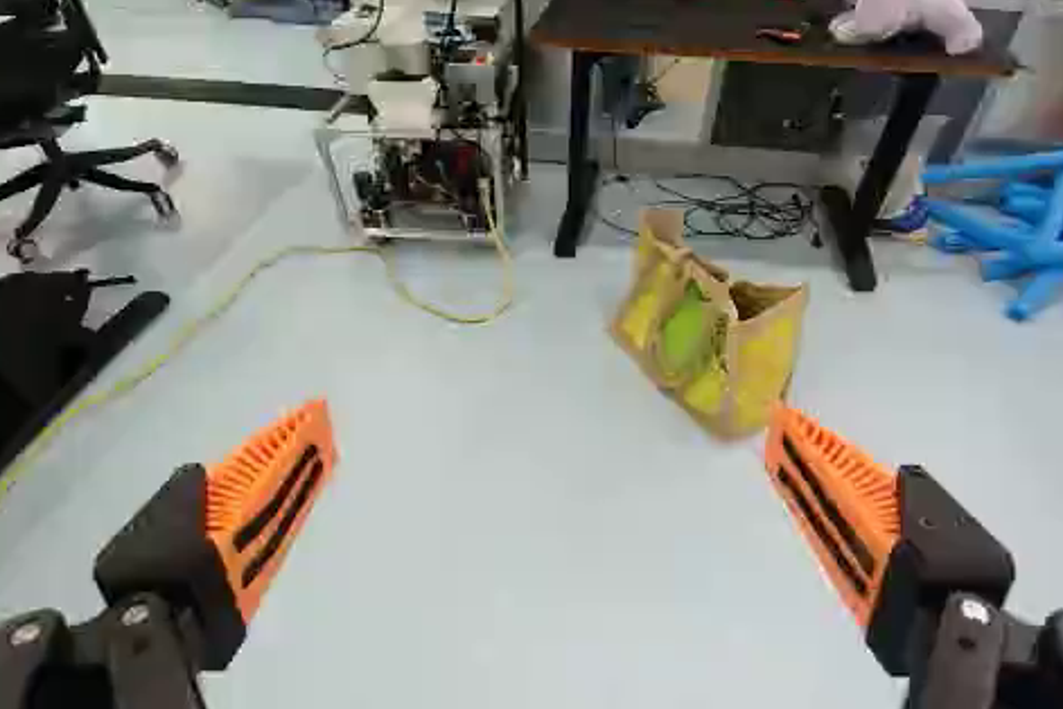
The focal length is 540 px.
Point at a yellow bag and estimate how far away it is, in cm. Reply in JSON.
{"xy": [698, 362], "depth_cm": 119.4}
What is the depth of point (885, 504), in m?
0.130
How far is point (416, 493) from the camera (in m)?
1.094
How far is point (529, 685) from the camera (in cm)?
85.0
